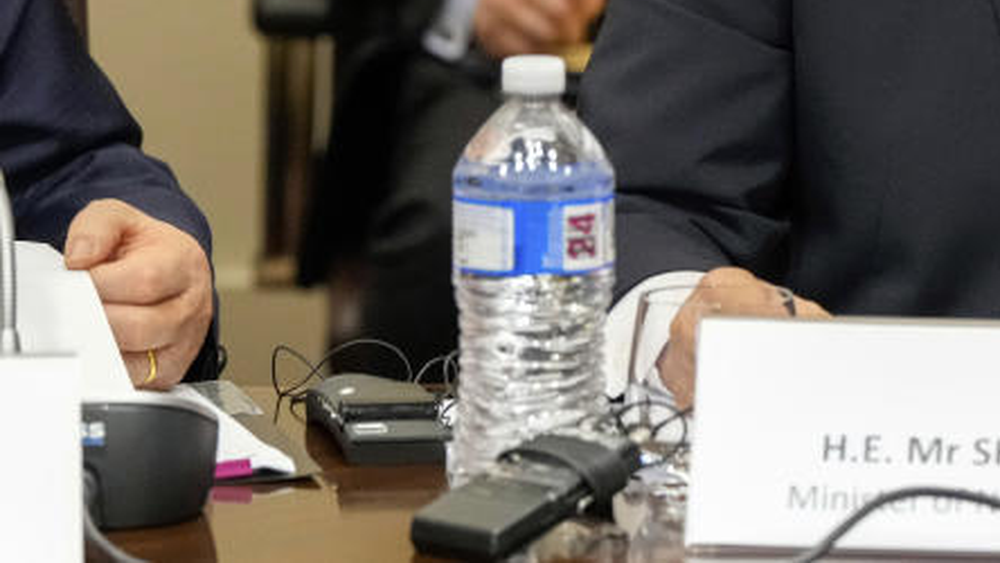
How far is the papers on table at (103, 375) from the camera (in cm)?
582.1
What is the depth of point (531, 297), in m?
5.795
